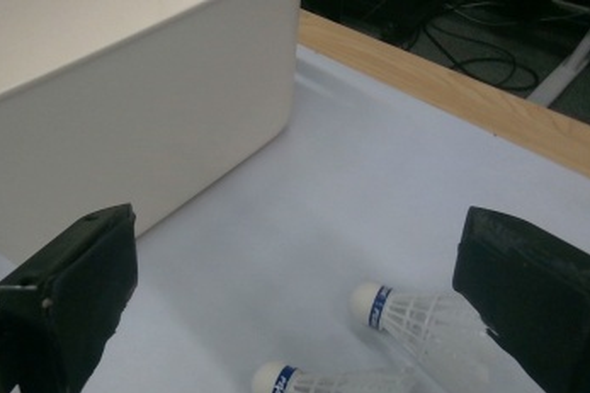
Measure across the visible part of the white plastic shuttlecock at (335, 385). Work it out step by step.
Physical span ≈ 7.9 cm
Edge pixels: (252, 385), (412, 385)
Span in the image = 412 - 252 = 160 px
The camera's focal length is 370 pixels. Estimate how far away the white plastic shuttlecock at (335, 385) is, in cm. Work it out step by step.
Distance from the camera = focal length · physical span / span in the image = 370 · 7.9 / 160 = 18.3 cm
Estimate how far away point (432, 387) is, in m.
0.207
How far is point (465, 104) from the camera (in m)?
0.378
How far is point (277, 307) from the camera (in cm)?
23.9
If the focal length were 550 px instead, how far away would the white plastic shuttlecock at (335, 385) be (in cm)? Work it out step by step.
Distance from the camera = focal length · physical span / span in the image = 550 · 7.9 / 160 = 27.2 cm
